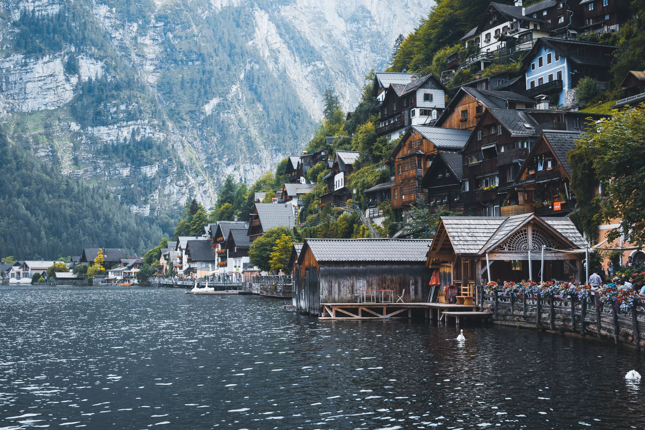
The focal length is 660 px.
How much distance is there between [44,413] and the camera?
2208 centimetres

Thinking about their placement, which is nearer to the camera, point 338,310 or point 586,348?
point 586,348

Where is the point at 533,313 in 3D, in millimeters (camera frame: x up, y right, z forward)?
(-6153, 13161, 41375)

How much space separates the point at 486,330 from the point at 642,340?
1331 cm

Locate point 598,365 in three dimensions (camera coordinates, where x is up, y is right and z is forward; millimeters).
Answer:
(-6348, 11589, 27938)

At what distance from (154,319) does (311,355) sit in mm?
31731

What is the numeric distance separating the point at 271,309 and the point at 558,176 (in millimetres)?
32414

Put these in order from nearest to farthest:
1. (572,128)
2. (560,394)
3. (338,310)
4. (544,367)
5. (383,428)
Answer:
(383,428), (560,394), (544,367), (338,310), (572,128)

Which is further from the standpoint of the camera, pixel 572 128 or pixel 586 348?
pixel 572 128

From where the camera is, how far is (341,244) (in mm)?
55281

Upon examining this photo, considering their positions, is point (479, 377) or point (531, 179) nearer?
point (479, 377)

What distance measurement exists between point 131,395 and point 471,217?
31.2 meters

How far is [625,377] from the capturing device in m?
24.9

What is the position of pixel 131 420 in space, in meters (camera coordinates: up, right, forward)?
(-6.47, -5.99, 20.88)

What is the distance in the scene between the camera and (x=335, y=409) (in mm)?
22094

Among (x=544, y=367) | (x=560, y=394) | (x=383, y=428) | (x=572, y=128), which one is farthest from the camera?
(x=572, y=128)

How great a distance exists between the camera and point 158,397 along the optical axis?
960 inches

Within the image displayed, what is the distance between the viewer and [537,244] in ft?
151

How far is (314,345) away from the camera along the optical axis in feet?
124

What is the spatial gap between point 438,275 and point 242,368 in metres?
27.1

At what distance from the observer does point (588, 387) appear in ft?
78.8

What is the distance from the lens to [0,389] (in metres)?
26.4

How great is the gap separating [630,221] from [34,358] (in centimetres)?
3427
